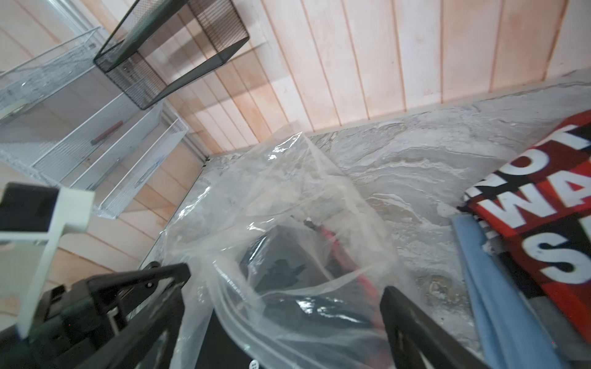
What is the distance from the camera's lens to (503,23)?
0.320 metres

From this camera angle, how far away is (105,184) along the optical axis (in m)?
0.557

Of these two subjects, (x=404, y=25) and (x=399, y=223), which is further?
(x=404, y=25)

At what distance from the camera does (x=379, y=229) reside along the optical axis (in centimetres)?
30.7

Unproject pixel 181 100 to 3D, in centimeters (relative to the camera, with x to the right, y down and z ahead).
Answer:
(-32.9, -24.6, 66.9)

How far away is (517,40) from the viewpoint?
32.6 cm

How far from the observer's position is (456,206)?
28.3 cm

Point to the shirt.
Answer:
(542, 209)

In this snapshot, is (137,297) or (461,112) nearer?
(137,297)

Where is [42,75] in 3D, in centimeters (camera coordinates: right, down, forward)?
(-53.7, -22.3, 45.8)

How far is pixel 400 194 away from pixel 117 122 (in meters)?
0.710

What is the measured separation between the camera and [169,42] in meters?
0.517

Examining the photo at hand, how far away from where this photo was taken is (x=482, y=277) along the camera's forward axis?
0.223m

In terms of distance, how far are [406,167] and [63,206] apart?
433 mm

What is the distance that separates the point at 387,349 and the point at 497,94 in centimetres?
45.6

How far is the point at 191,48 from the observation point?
0.512 meters

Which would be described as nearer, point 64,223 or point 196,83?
point 64,223

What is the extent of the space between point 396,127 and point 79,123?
2.467ft
